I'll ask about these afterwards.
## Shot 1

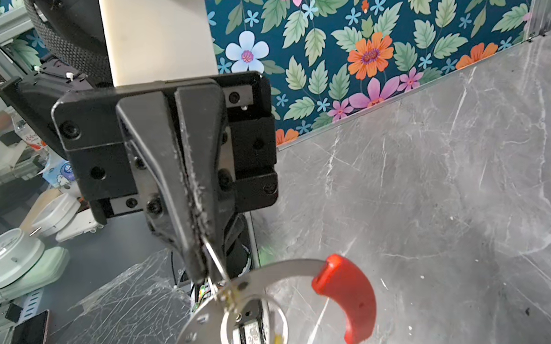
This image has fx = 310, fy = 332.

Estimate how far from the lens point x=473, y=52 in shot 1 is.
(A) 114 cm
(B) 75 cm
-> (B)
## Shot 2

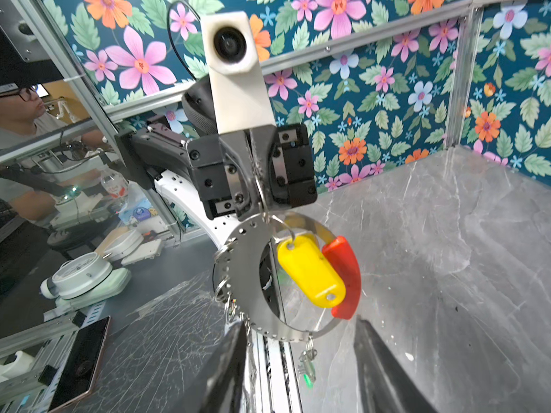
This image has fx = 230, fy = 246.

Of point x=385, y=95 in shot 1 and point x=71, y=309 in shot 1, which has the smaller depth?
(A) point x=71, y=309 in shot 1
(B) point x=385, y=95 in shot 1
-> (A)
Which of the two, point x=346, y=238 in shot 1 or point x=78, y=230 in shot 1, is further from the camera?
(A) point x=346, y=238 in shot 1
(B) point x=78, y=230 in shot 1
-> (B)
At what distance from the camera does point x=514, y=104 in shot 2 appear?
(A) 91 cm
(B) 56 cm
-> (B)
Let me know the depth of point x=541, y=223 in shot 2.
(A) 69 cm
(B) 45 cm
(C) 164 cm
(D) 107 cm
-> (B)
